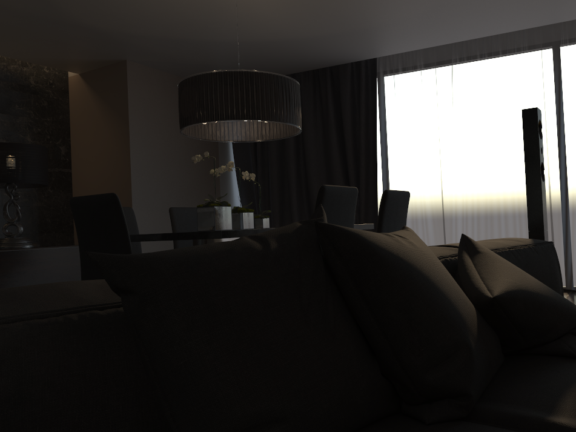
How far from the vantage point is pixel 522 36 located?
5162mm

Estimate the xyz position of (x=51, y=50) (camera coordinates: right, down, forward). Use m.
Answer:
(-2.17, -1.53, 5.24)

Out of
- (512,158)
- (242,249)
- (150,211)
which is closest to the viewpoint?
(242,249)

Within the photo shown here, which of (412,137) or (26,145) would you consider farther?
(412,137)

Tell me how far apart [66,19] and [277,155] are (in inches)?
105

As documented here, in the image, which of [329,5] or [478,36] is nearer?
[329,5]

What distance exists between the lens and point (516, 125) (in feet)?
17.0

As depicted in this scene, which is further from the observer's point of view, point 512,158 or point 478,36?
point 512,158

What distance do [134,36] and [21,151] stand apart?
4.68 feet

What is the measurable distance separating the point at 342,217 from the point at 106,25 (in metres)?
2.99

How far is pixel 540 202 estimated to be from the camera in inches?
93.2

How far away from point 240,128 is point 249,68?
2.53 metres

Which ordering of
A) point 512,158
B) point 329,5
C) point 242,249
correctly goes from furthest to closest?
point 512,158 → point 329,5 → point 242,249

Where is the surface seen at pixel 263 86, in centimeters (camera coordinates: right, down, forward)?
(-14, -79, 328)

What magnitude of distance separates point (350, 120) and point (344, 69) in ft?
1.86

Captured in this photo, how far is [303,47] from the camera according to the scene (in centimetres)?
519

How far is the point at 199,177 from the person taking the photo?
20.8ft

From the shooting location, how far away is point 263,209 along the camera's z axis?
21.4 ft

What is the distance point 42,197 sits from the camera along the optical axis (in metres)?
5.82

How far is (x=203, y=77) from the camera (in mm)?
3299

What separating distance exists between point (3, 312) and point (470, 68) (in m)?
5.51

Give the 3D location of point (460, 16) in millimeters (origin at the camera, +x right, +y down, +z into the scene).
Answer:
(1469, -1710, 4401)

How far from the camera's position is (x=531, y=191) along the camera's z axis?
7.84 ft
